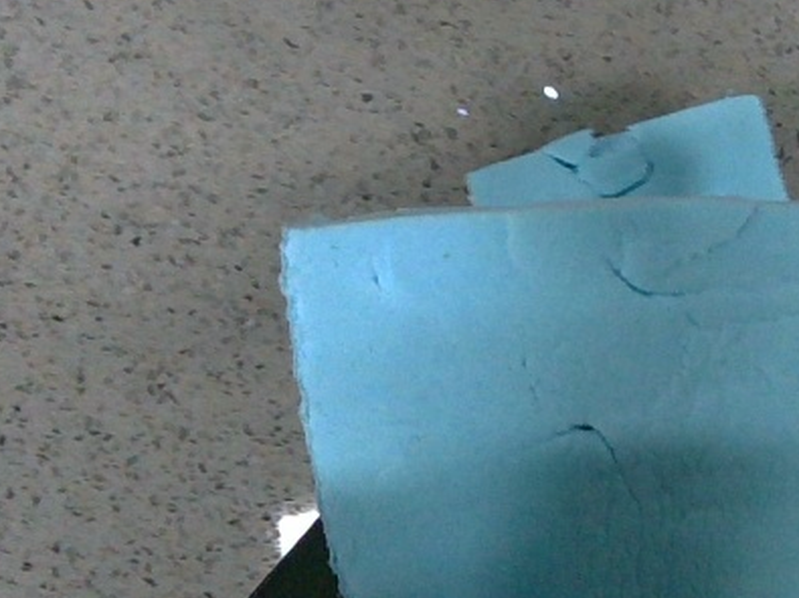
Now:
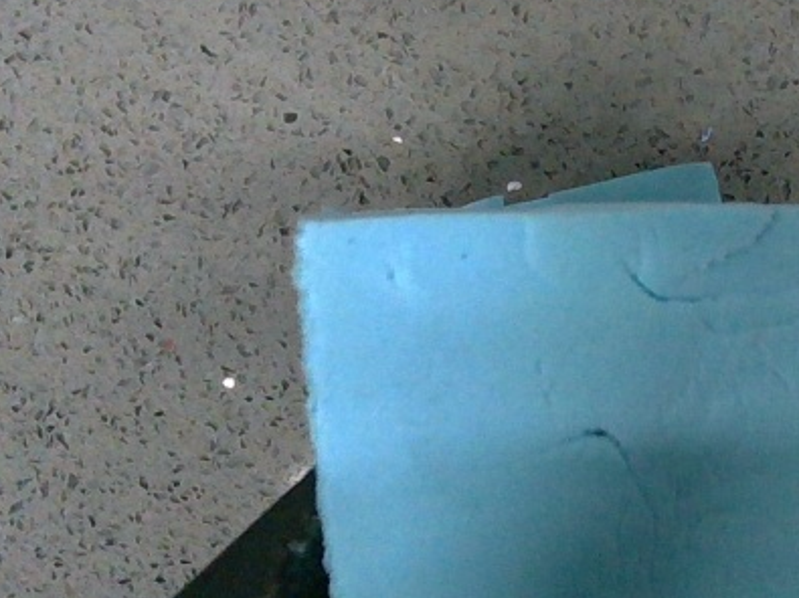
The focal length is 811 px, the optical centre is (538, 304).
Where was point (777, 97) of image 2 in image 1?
[785, 61]
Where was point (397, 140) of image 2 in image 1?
[462, 112]
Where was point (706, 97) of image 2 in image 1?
[725, 64]
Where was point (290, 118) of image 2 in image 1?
[368, 97]
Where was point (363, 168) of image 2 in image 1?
[435, 138]
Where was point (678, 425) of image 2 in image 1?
moved
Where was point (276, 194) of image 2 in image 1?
[360, 164]
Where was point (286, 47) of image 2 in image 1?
[361, 37]
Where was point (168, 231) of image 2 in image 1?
[266, 201]
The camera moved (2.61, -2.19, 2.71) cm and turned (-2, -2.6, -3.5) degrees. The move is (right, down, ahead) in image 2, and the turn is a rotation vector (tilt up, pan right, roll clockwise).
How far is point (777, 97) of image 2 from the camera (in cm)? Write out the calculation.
In image 1: (785, 61)
Lens distortion: small
With the camera's turn undone = (785, 61) rotated by (2, 2.6, 3.5) degrees = (845, 43)
Disparity in x = 845 - 777 = 68 px
Pixels from centre = 845 - 538 = 307 px
Depth = (focal length * move right - pixels from centre * move ahead) / disparity = (811 * 2.61 - 307 * 2.71) / 68 = (2116.71 - 831.97) / 68 = 1284.74 / 68 = 18.9 cm
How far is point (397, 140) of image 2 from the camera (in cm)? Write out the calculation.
In image 1: (462, 112)
Lens distortion: small
With the camera's turn undone = (462, 112) rotated by (2, 2.6, 3.5) degrees = (511, 79)
Disparity in x = 511 - 397 = 114 px
Pixels from centre = 511 - 538 = -27 px
Depth = (focal length * move right - pixels from centre * move ahead) / disparity = (811 * 2.61 - (-27) * 2.71) / 114 = (2116.71 - (-73.17)) / 114 = 2189.88 / 114 = 19.2 cm
